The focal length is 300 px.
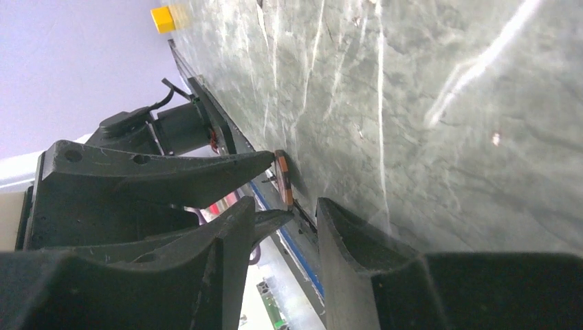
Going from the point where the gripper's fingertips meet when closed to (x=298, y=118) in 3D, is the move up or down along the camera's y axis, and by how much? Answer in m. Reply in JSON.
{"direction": "up", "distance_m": 0.040}

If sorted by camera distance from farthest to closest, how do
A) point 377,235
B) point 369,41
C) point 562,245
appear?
point 377,235 > point 369,41 > point 562,245

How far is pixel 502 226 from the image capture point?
0.061 meters

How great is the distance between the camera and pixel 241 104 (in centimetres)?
24.0

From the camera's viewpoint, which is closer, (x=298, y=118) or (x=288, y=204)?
(x=298, y=118)

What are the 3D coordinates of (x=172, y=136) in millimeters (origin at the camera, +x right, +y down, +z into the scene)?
(-158, -34, 378)

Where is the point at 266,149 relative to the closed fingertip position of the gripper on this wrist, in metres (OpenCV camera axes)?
(-0.017, -0.029, 0.072)

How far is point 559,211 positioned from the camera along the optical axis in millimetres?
50

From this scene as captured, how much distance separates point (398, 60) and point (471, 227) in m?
0.043

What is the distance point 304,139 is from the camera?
145mm

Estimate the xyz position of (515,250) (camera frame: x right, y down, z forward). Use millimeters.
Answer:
(45, 18, 60)

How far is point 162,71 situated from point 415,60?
0.665 metres

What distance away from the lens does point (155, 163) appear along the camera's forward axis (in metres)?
0.177

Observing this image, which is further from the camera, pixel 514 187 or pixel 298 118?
pixel 298 118

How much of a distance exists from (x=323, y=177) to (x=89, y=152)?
0.130 m

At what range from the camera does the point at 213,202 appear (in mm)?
216

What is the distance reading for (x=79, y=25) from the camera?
0.526 meters

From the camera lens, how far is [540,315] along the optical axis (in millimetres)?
29

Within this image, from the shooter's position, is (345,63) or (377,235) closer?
(345,63)

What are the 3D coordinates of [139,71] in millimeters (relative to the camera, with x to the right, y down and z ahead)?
(-323, -190, 609)

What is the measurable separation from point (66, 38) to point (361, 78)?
64.8 centimetres

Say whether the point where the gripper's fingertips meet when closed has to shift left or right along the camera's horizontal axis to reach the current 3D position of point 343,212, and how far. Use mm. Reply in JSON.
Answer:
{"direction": "right", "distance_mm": 27}

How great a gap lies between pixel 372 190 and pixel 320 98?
0.128 feet

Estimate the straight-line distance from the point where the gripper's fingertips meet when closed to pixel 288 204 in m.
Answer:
0.036

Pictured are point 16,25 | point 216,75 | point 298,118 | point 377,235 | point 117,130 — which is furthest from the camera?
point 16,25

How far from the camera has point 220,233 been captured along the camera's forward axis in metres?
0.093

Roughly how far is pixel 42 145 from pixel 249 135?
574 millimetres
